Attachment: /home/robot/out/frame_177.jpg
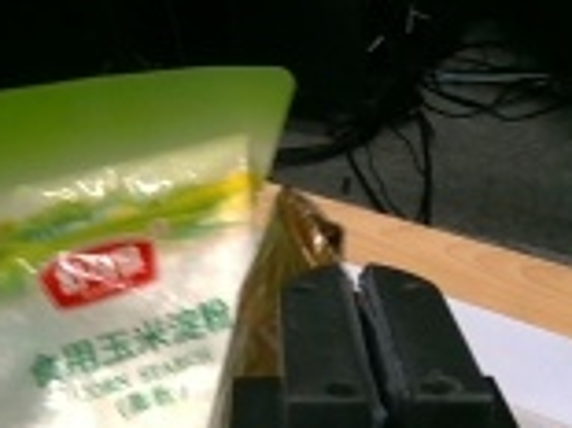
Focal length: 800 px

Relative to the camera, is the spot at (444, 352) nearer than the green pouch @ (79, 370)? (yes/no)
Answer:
Yes.
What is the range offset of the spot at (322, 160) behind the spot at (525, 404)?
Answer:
My estimate is 54.4 inches.
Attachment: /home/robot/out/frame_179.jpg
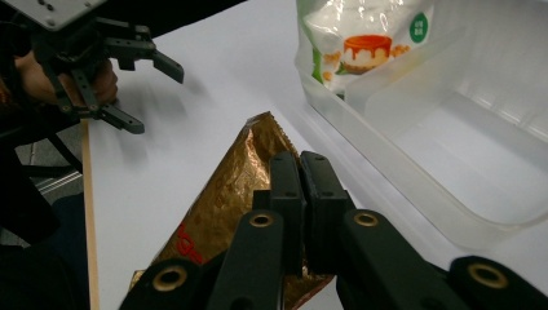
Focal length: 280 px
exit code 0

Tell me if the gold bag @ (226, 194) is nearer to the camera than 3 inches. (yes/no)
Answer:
No.
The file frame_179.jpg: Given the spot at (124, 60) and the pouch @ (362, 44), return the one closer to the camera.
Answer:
The pouch @ (362, 44) is closer.
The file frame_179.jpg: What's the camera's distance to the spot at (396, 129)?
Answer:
Close to 9.9 inches.
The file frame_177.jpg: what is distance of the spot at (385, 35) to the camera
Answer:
Close to 70.1 inches.
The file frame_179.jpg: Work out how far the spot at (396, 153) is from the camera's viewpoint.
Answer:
Close to 7.4 inches.
